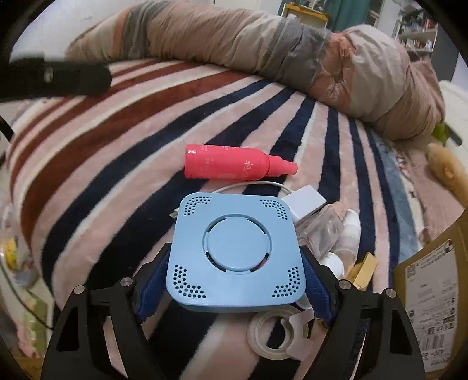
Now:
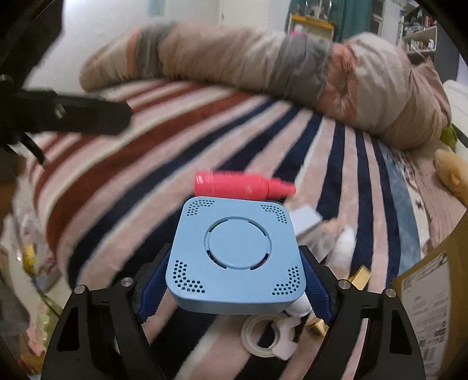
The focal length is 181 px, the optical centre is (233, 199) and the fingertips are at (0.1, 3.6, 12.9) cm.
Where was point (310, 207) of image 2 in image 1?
[313, 188]
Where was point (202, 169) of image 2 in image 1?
[193, 144]
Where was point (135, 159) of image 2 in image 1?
[118, 135]
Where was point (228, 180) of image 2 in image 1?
[225, 153]
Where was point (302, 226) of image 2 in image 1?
[307, 207]
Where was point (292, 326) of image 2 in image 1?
[306, 321]
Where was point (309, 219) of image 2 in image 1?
[314, 200]
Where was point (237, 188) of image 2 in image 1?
[234, 163]
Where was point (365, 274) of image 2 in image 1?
[372, 261]
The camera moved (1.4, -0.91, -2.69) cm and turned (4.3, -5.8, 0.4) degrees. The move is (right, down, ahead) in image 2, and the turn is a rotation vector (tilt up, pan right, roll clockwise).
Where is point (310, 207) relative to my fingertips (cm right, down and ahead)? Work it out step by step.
Match in image 1: (313, 188)
Lens distortion: small
Corrected for the turn = (313, 188) rotated by (-4.3, 5.8, -0.4) degrees = (336, 201)
Parallax in x = 336 − 310 = 26 px
Pixels from centre = 336 − 233 = 103 px
Depth = (focal length × move right − pixels from centre × move ahead) / parallax = (181 × 1.4 − 103 × (-2.69)) / 26 = (253.4 − (-277.07)) / 26 = 530.47 / 26 = 20.4 cm
Right of the camera ≈ 9.3 cm
Down from the camera ≈ 1.0 cm
Offset = (right, down, depth) − fingertips = (9.3, 1.0, 20.4) − (0.1, 3.6, 12.9) = (9.2, -2.6, 7.5) cm
Between the fingers? no
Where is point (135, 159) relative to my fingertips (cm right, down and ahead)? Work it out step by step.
Match in image 1: (118, 135)
Lens distortion: too large to triangulate
Estimated depth ≈ 24.3 cm
Right of the camera ≈ -15.0 cm
Down from the camera ≈ -6.1 cm
Offset = (right, down, depth) − fingertips = (-15.0, -6.1, 24.3) − (0.1, 3.6, 12.9) = (-15.1, -9.7, 11.4) cm
Between the fingers? no
